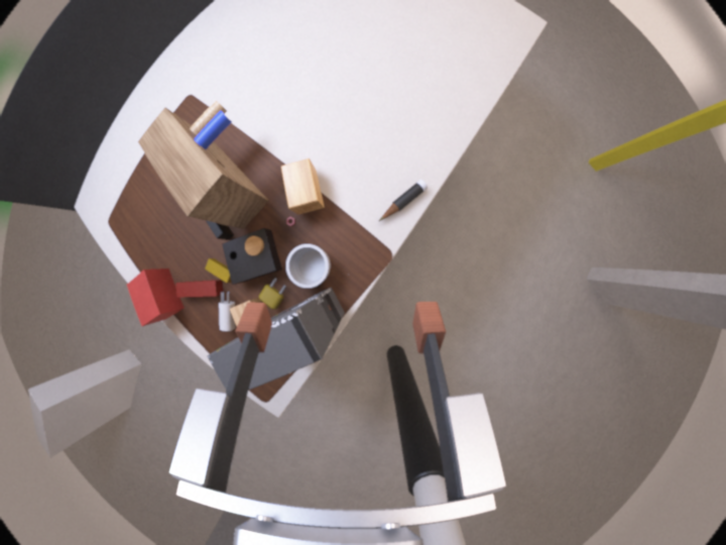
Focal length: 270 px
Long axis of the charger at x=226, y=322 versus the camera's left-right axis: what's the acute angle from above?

87 deg

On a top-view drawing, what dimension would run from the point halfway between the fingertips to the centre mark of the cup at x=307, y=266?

3 in

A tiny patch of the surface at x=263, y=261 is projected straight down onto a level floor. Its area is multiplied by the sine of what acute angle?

90 deg

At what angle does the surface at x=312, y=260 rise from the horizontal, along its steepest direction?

0 deg

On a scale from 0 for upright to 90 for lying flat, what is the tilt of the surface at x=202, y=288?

90 deg

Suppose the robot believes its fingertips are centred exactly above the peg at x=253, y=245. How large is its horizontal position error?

7 in

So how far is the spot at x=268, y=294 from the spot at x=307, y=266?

3 in

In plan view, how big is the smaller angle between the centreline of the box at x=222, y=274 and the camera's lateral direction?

27 deg

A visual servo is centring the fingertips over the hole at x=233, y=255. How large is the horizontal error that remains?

8 in

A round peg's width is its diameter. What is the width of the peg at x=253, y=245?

1 in

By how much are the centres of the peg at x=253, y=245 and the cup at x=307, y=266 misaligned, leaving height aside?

4 in

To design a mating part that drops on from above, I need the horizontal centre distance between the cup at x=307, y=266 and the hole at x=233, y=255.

5 in

